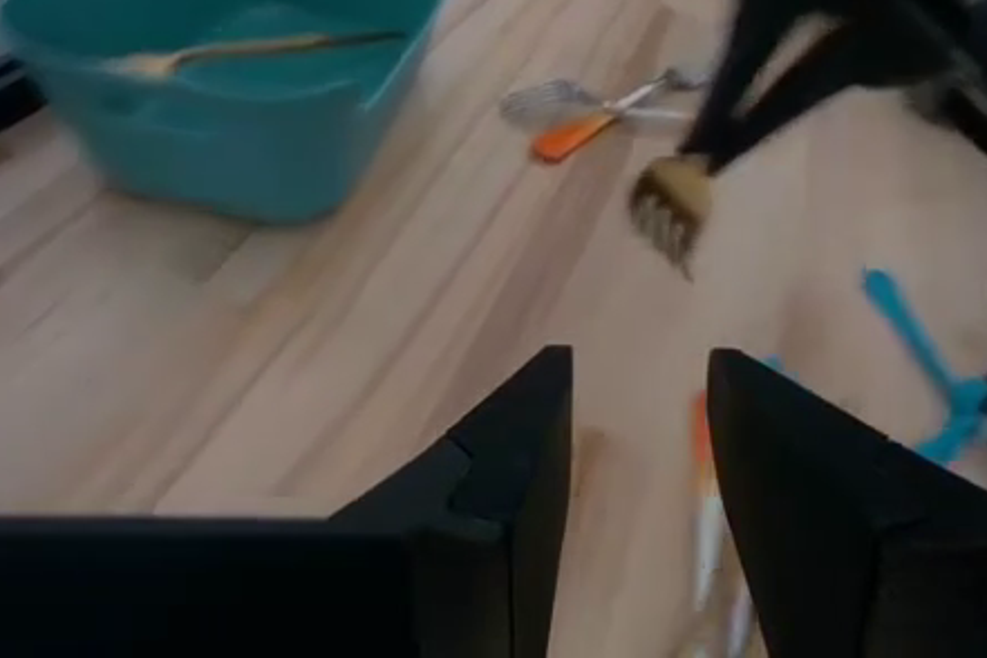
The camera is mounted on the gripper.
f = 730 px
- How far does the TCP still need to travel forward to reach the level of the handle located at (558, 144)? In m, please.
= 0.318
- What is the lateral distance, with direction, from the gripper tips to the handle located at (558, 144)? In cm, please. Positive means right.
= -2.6
